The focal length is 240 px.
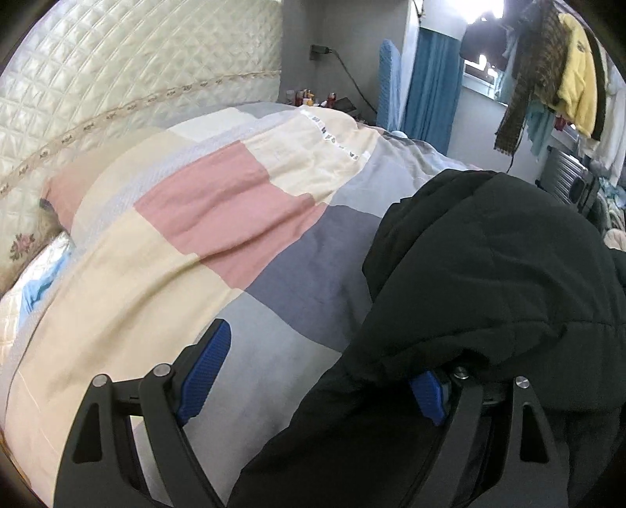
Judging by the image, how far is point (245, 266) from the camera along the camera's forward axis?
233mm

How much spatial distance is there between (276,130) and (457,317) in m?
0.393

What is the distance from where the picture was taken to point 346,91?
3.222 feet

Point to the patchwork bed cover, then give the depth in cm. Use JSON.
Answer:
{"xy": [176, 281], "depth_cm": 19.2}

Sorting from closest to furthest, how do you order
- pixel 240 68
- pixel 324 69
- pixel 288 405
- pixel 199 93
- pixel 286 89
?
pixel 288 405, pixel 199 93, pixel 240 68, pixel 286 89, pixel 324 69

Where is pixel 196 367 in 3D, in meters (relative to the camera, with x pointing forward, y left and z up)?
(0.073, 0.040, -0.039)

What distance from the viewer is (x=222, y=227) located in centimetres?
25.0

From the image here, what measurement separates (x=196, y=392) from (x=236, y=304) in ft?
0.420

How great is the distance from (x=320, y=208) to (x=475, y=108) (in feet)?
6.337

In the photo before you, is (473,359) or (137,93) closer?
(473,359)

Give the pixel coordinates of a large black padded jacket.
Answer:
(489, 274)

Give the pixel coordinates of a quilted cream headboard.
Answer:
(117, 78)

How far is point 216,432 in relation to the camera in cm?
11.4

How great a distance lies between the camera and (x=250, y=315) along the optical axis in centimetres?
18.9

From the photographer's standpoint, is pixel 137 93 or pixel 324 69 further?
pixel 324 69

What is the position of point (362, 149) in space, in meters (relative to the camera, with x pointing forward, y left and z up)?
(0.478, -0.115, 0.234)

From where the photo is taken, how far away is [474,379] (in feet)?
0.202

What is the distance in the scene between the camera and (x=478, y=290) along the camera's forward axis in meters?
0.078

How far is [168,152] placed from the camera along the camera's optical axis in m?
0.272

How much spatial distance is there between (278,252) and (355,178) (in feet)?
0.673
